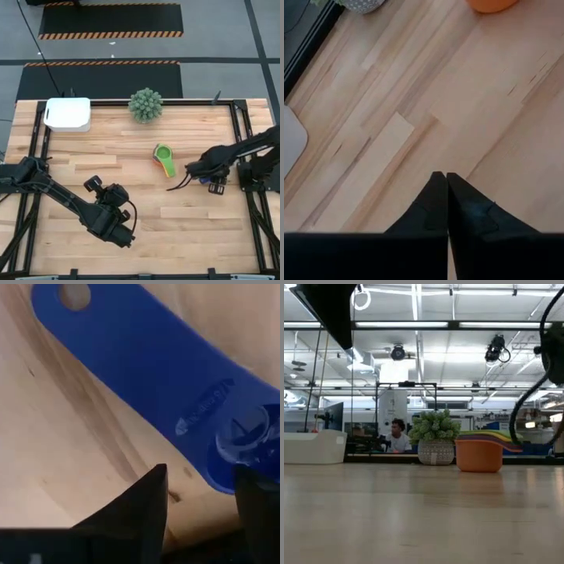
<question>Gripper-to-blue measuring cup at (189, 379) alignment offset, please.</question>
<answer>Left: 0.3 inches, up: 1.6 inches</answer>
<question>Estimate depth: the blue measuring cup at (189, 379).</question>
<answer>3.7 inches</answer>
